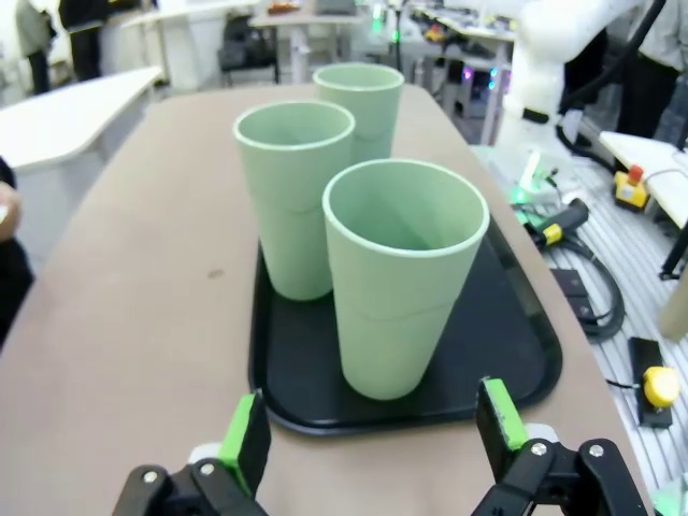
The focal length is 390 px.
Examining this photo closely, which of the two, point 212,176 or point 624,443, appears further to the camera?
point 212,176

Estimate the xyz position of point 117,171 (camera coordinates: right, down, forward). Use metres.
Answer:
(-0.357, -0.147, 0.540)

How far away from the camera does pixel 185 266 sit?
1.277 ft

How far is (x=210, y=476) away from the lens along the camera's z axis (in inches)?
3.30

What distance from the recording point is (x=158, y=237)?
0.424 metres

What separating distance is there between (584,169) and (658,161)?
10.04 inches

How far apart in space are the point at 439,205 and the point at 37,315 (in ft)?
1.358

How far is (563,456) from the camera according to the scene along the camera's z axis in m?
0.088

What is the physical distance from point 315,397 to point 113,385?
17.5 cm

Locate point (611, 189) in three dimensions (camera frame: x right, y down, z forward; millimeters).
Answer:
(658, -183, 795)

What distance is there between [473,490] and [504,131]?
0.701 metres

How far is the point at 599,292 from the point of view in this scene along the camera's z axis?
55.8 centimetres

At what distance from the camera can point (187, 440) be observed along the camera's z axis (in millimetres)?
257

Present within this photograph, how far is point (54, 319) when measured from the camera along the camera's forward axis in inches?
12.99

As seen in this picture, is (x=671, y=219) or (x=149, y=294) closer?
(x=149, y=294)

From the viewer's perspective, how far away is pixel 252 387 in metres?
0.278

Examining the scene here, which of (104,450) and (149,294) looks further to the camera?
(149,294)

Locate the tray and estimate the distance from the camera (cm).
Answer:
[515, 354], 31.4 cm
